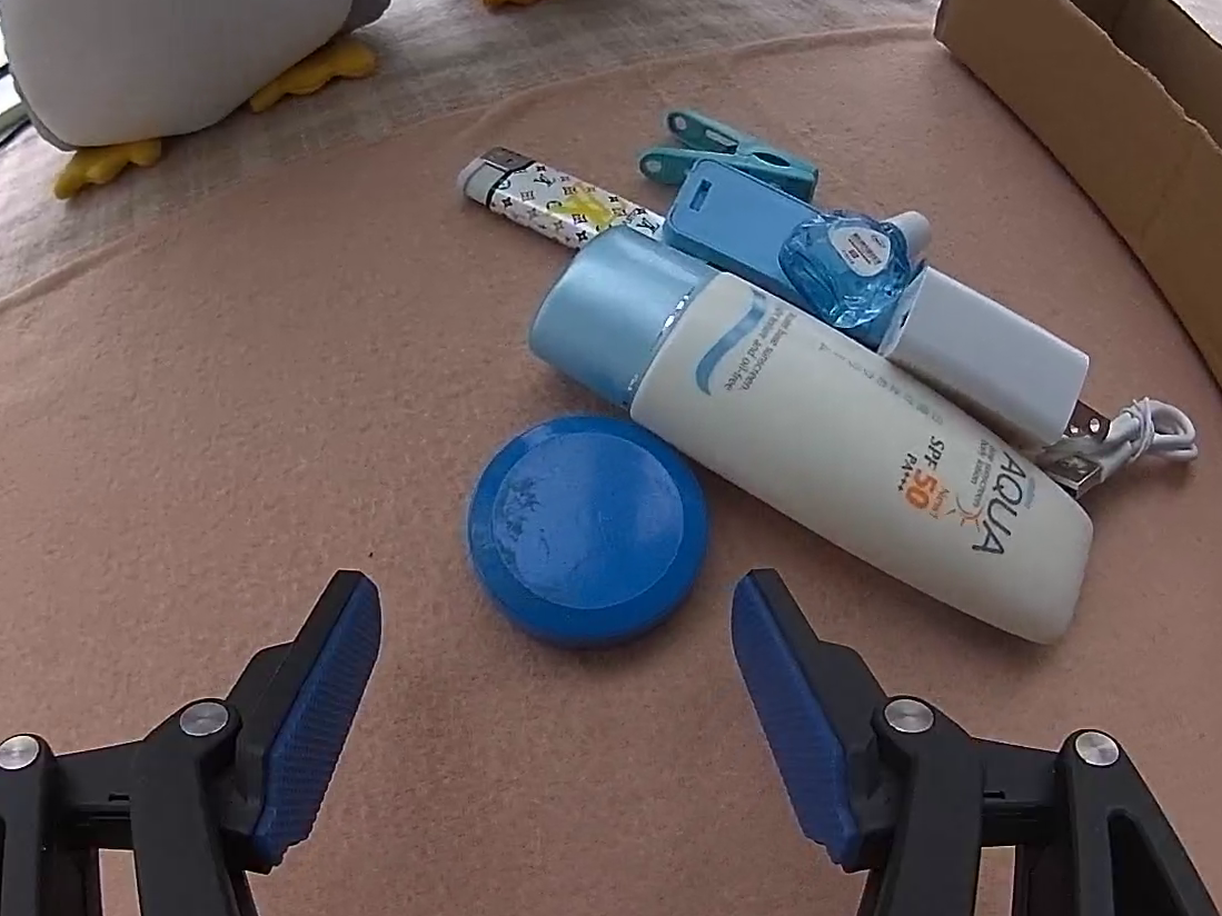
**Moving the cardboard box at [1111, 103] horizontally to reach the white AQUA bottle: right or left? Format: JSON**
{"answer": "left"}

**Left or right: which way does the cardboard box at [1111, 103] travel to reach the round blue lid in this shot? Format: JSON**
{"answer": "left"}

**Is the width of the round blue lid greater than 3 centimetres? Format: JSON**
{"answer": true}

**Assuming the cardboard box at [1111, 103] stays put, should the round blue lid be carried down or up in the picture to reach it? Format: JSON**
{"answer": "up"}

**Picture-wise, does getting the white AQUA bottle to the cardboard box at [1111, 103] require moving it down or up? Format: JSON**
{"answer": "up"}

